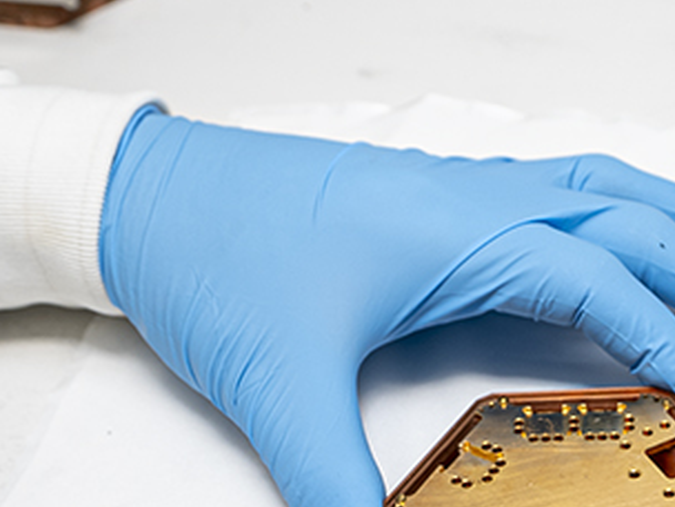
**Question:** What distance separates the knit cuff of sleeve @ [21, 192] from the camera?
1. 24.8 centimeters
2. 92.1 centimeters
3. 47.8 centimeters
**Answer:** 3. 47.8 centimeters

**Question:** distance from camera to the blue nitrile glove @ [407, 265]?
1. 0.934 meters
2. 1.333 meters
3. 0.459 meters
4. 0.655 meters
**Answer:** 3. 0.459 meters

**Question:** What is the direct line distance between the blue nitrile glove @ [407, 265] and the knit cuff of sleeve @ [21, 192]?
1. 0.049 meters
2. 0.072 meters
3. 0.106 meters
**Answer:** 3. 0.106 meters

